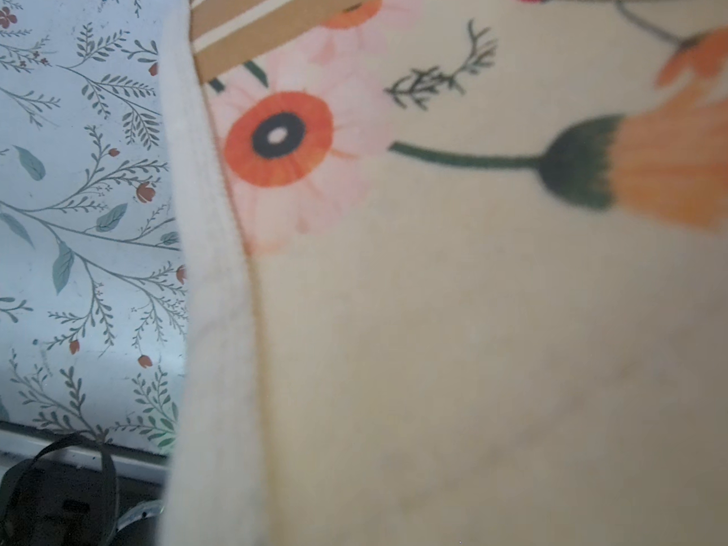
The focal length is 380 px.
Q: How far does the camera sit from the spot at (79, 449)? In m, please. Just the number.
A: 0.240
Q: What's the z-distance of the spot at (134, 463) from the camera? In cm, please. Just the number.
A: 24.2
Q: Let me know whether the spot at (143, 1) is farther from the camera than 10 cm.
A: Yep
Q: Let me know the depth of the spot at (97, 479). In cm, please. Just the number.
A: 23.6
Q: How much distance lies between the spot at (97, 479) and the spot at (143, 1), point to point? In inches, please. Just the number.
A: 11.5
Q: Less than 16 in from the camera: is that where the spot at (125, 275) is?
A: Yep
